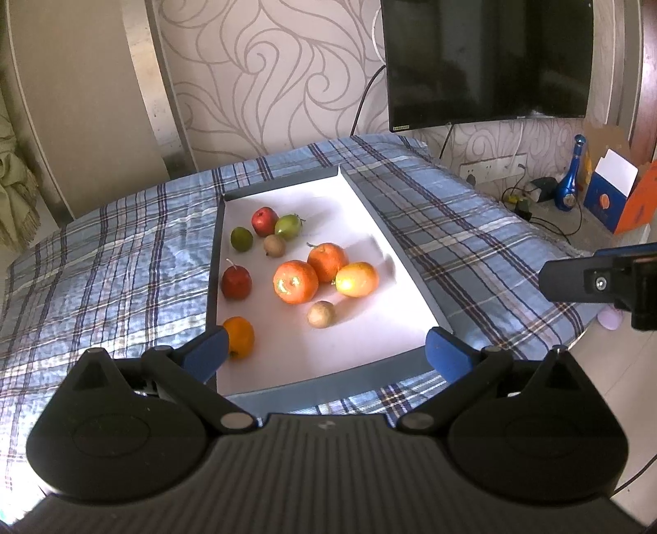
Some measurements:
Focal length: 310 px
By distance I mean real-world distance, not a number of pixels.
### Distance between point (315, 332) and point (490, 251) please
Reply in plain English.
20.6 centimetres

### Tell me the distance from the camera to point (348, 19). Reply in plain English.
That's 53.3 centimetres.

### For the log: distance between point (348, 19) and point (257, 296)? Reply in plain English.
62.8 centimetres or so.

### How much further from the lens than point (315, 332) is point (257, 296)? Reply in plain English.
4.1 centimetres.

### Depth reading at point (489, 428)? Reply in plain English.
Roughly 4.9 centimetres from the viewpoint.

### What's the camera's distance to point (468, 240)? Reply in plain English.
That's 32.4 centimetres.

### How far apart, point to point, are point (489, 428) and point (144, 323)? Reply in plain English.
Estimated: 34.2 centimetres.

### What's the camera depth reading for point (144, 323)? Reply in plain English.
29.3 centimetres or so.

